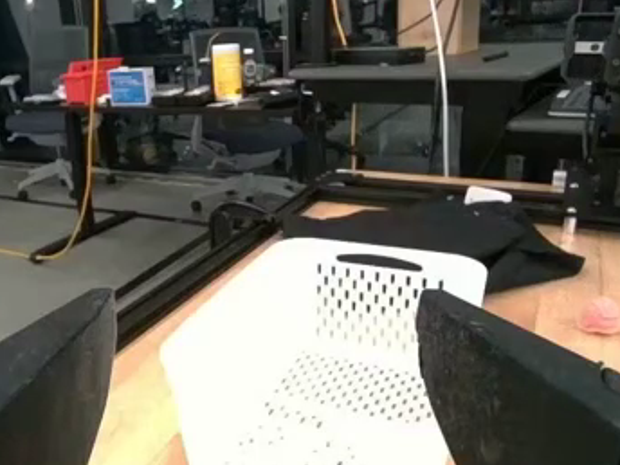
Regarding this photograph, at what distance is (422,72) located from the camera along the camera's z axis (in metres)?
1.09

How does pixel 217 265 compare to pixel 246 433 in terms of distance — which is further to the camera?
pixel 217 265

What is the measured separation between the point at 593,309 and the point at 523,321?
0.05 meters

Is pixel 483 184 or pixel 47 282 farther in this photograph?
pixel 47 282

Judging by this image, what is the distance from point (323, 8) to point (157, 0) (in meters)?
2.76

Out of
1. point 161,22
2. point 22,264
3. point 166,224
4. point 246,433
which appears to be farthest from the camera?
point 161,22

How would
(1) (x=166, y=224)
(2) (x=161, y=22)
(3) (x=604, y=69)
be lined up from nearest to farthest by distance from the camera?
(3) (x=604, y=69)
(1) (x=166, y=224)
(2) (x=161, y=22)

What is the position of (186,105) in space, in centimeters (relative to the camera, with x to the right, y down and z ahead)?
(-47.8, -49.0, 219.2)

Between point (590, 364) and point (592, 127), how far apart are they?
690 mm

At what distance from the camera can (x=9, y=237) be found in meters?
2.95

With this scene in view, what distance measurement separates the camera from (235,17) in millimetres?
3509

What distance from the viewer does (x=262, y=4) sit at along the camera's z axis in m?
3.46

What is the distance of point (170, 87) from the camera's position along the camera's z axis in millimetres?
2431

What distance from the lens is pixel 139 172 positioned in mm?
4174

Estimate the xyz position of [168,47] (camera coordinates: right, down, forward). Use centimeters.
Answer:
(-91.4, -119.2, 363.2)

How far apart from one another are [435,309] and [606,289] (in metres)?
0.53

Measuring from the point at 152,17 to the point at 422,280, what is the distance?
363.0cm

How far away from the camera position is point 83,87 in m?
2.34

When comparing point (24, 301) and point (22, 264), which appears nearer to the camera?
point (24, 301)

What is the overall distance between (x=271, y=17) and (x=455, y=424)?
363.9 cm

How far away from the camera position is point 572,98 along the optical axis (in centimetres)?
108.0

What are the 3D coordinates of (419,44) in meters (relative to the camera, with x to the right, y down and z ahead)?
(0.221, -0.393, 1.251)

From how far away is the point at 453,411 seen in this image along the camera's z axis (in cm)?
9.8
